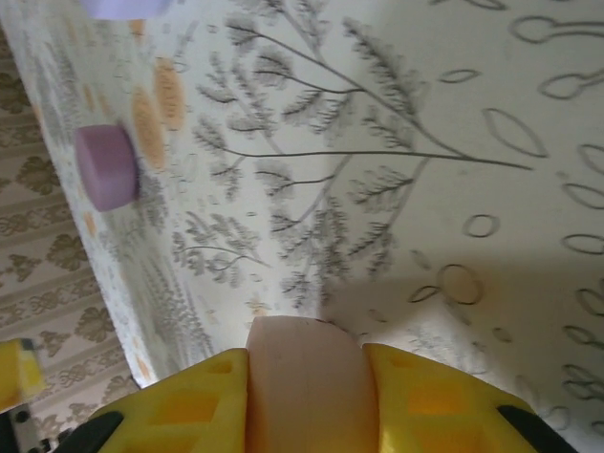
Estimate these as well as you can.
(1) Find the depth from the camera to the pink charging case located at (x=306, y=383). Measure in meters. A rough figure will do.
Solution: 0.07
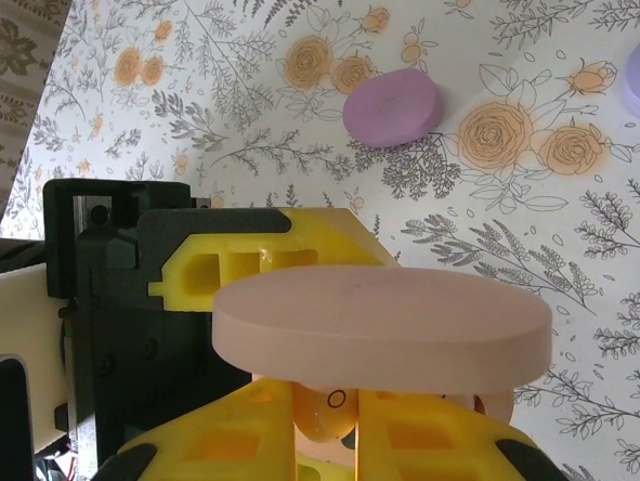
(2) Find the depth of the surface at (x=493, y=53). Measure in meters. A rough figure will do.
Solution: 0.25
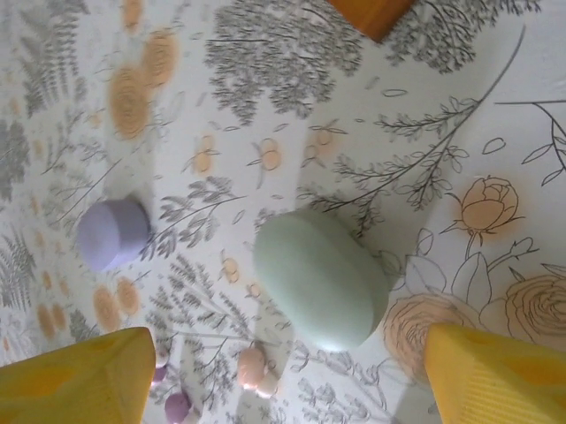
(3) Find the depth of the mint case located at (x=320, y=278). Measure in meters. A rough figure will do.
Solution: 0.13
